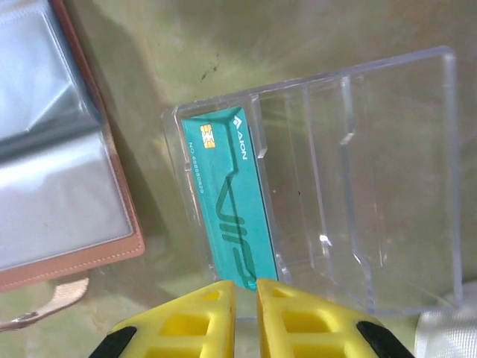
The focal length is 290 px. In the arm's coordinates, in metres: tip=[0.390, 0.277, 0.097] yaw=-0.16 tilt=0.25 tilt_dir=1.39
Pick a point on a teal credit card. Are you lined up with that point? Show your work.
Teal credit card: at (227, 194)
Going straight down, the gripper lands at: (244, 239)
Offset right in the picture ≈ -0.007 m
Offset up in the picture ≈ 0.021 m
Picture right, in the arm's axes = (cos(yaw), sin(yaw)) = (cos(-0.16), sin(-0.16)) = (0.987, -0.159)
Picture up, in the arm's axes = (-sin(yaw), cos(yaw)) = (0.159, 0.987)
Move = offset right × picture right + offset up × picture up = -0.007 × (0.987, -0.159) + 0.021 × (0.159, 0.987) = (-0.004, 0.022) m
Target = tip + move = (0.390, 0.277) + (-0.004, 0.022) = (0.386, 0.299) m
Distance to move = √((-0.004)² + 0.022²) = 0.022 m
Lined up (within 0.02 m)? 0.022 ≥ 0.02, so no
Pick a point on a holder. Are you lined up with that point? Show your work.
Holder: at (90, 261)
Going straight down, the gripper lands at: (244, 239)
Offset right in the picture ≈ -0.091 m
Offset up in the picture ≈ -0.023 m
Picture right, in the arm's axes = (cos(yaw), sin(yaw)) = (cos(-0.16), sin(-0.16)) = (0.987, -0.159)
Picture up, in the arm's axes = (-sin(yaw), cos(yaw)) = (0.159, 0.987)
Move = offset right × picture right + offset up × picture up = -0.091 × (0.987, -0.159) + (-0.023) × (0.159, 0.987) = (-0.093, -0.008) m
Target = tip + move = (0.390, 0.277) + (-0.093, -0.008) = (0.297, 0.269) m
Distance to move = √((-0.093)² + (-0.008)²) = 0.093 m
Lined up (within 0.02 m)? 0.093 ≥ 0.02, so no
